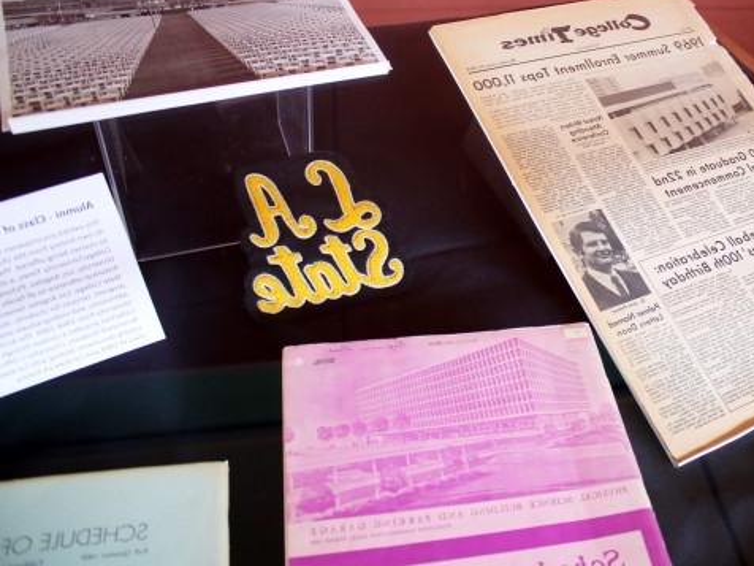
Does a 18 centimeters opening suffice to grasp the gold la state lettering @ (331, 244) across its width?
yes
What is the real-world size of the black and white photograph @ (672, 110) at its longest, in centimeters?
approx. 14.2 centimeters
